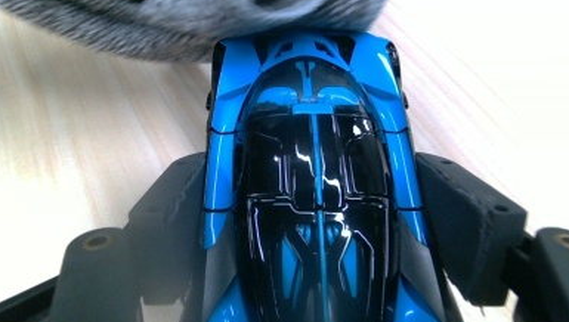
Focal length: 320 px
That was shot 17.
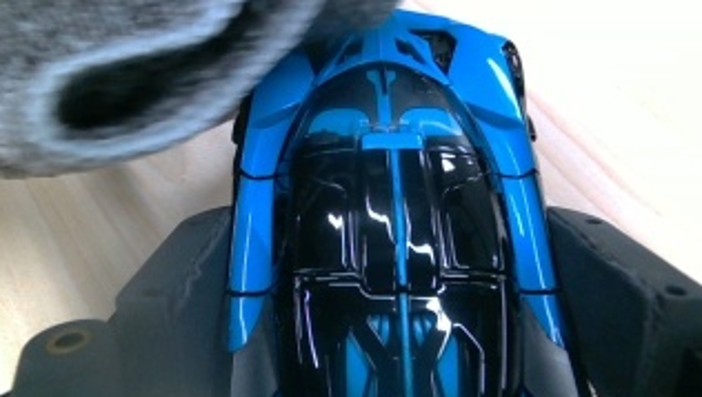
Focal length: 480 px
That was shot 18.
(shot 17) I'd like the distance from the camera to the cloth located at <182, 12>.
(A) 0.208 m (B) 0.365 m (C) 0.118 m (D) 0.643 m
(C)
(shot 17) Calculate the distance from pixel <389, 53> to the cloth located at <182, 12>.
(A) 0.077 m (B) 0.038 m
(A)
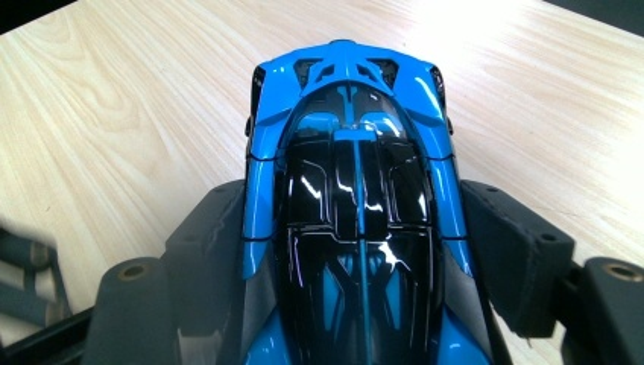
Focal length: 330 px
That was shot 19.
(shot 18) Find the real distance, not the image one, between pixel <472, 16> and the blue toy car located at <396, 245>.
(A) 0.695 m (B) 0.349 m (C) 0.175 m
(C)
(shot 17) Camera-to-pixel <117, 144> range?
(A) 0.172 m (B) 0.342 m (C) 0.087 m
(A)
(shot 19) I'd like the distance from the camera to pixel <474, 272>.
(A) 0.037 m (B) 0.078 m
(B)
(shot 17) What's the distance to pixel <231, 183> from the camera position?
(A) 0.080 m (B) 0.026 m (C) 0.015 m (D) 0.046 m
(A)
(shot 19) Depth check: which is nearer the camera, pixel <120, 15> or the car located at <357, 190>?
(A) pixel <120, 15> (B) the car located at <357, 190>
(B)
